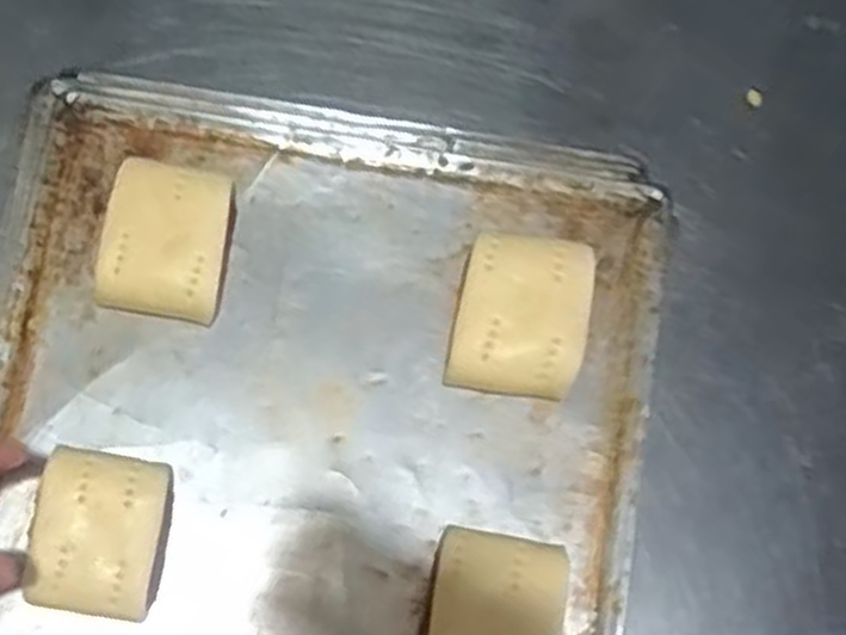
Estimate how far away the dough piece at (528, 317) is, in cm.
47.5
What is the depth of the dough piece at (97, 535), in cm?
46.3
